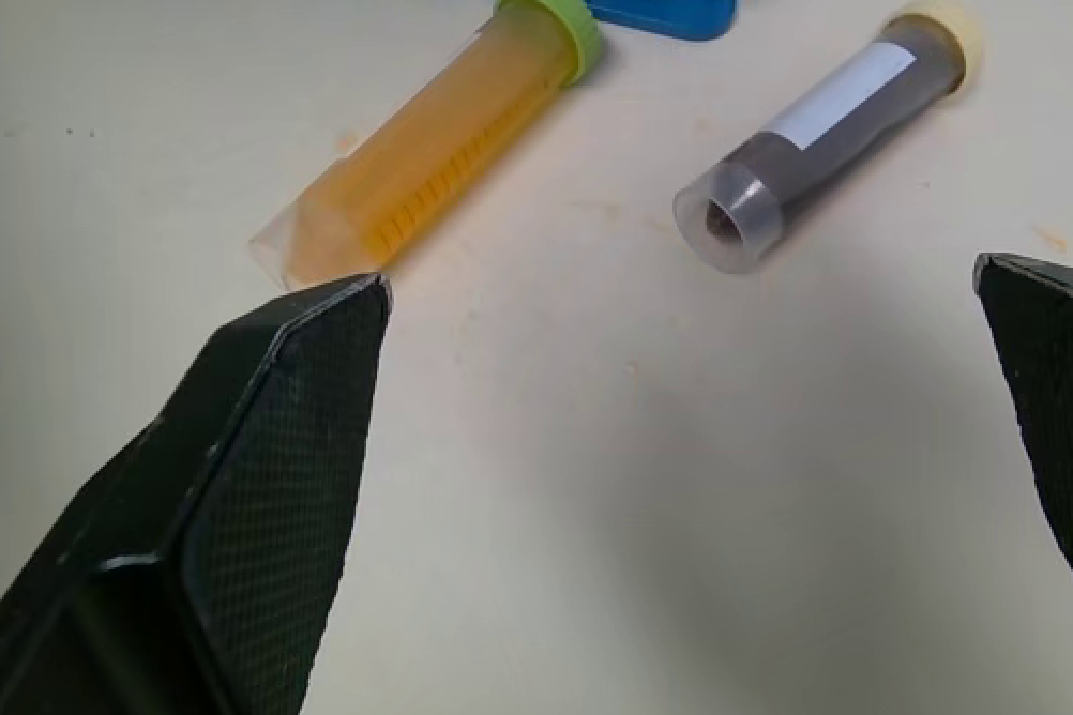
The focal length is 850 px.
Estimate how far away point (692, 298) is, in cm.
23.4
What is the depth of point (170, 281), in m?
0.217
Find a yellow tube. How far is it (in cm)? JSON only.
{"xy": [375, 202], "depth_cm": 21.8}
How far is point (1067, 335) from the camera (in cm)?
8.2
